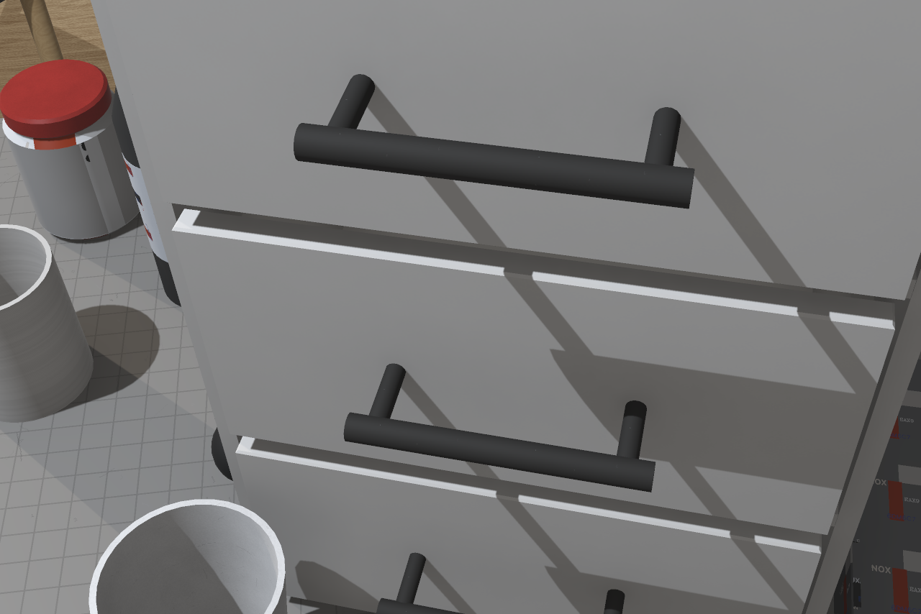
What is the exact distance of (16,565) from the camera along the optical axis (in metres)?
0.64

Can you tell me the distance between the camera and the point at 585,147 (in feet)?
1.19

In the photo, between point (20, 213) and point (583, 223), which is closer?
point (583, 223)

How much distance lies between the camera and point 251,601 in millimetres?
574

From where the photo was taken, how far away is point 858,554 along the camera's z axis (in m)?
0.58

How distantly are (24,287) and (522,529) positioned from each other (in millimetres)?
377

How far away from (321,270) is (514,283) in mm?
70

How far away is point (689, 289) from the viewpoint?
40.0 centimetres

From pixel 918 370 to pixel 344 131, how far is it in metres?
0.43

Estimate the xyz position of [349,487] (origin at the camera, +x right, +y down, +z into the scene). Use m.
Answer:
(-0.049, 0.079, 0.525)

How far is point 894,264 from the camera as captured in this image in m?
0.37

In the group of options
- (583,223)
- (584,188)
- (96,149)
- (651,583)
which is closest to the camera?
(584,188)

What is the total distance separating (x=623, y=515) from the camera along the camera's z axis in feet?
1.62

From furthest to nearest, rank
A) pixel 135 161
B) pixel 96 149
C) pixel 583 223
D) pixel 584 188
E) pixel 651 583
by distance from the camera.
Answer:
pixel 96 149 > pixel 135 161 > pixel 651 583 > pixel 583 223 > pixel 584 188

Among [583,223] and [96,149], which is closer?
[583,223]

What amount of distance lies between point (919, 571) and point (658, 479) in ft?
0.59

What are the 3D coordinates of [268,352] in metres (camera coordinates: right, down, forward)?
(-0.075, 0.018, 0.470)

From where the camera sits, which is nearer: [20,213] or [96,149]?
[96,149]

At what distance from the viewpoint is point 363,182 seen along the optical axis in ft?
1.29

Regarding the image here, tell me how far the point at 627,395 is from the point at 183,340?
392mm

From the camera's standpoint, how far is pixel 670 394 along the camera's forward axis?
0.43m

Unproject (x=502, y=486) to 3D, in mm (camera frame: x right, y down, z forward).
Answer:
(18, 76, 508)

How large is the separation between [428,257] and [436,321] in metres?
0.03
